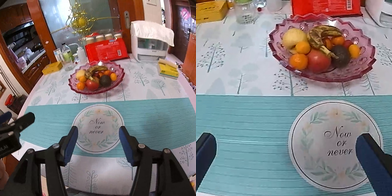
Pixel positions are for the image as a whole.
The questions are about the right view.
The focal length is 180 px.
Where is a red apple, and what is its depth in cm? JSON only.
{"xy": [318, 60], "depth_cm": 41.6}
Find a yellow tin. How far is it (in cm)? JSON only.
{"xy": [204, 12], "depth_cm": 61.0}
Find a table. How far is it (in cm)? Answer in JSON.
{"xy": [232, 74], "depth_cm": 46.0}
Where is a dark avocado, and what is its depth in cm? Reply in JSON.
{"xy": [340, 56], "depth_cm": 43.0}
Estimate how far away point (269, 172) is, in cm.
30.8
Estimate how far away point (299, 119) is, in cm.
38.0
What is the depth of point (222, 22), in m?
0.632
